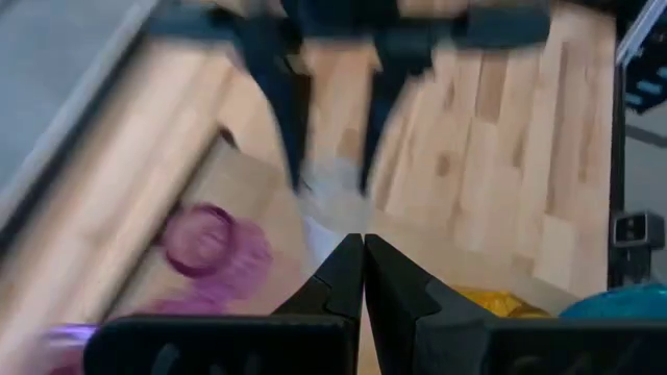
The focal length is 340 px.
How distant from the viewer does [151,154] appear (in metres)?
0.448

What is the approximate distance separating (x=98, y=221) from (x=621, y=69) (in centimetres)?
84.5

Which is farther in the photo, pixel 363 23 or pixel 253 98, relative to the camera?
pixel 253 98

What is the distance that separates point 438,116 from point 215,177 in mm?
354

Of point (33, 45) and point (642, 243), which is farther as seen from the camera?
point (33, 45)

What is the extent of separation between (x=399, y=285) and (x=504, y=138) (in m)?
0.513

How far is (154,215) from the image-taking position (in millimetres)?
423

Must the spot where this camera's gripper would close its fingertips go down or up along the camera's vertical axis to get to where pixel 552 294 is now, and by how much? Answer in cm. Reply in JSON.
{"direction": "down", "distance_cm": 7.3}

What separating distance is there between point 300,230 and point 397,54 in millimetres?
179

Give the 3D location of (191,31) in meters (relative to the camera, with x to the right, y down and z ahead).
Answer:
(-0.068, -0.074, 0.157)

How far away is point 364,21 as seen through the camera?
0.158 metres

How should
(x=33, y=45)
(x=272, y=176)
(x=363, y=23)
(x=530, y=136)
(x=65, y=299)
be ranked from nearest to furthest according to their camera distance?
1. (x=363, y=23)
2. (x=272, y=176)
3. (x=65, y=299)
4. (x=530, y=136)
5. (x=33, y=45)

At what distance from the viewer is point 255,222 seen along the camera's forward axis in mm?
287

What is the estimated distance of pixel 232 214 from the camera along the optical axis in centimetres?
28.7

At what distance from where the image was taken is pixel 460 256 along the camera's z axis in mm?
295

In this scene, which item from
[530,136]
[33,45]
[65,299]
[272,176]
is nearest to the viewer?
[272,176]

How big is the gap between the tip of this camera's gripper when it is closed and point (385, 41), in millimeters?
99

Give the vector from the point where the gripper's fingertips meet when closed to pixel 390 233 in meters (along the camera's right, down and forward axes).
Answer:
(0.038, 0.019, 0.187)

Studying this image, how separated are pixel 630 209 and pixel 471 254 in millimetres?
363

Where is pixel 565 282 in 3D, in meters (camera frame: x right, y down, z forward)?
(0.307, 0.124, 0.446)

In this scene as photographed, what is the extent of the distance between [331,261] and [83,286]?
0.434 m

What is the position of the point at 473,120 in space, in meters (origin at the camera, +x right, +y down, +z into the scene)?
(0.212, -0.107, 0.515)

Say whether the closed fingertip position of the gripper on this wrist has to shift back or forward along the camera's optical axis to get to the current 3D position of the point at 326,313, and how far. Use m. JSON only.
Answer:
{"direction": "back", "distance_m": 0.051}

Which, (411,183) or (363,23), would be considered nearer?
(363,23)

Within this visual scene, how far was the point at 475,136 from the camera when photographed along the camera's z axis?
1.662 ft

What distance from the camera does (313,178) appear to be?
0.667 ft

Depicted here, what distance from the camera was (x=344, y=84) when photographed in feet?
1.685
